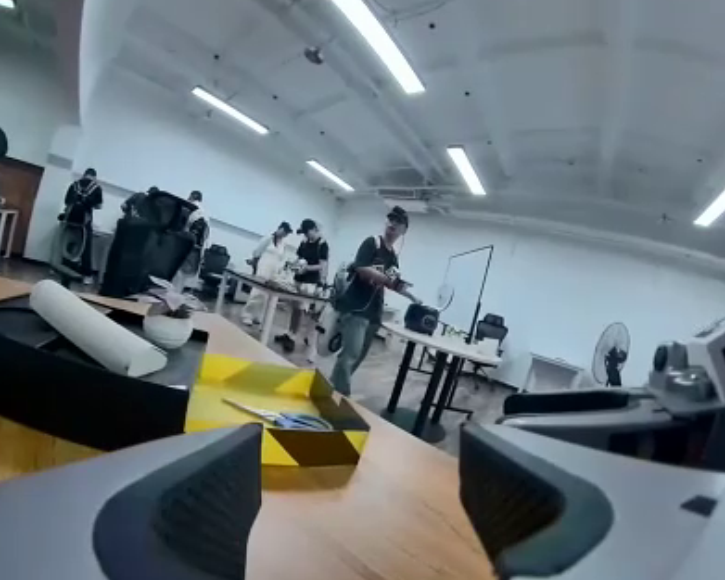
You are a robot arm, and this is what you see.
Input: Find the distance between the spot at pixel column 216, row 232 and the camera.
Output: About 4.54 m
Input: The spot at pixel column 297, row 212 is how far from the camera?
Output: About 5.65 m
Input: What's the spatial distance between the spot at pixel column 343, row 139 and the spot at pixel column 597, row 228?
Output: About 4.56 m
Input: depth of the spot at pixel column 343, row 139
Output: About 4.58 m
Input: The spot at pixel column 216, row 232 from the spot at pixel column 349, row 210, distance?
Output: About 2.69 m
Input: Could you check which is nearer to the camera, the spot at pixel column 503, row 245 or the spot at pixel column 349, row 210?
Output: The spot at pixel column 503, row 245
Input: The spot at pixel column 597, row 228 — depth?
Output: About 3.79 m
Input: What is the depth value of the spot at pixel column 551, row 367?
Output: About 3.83 m
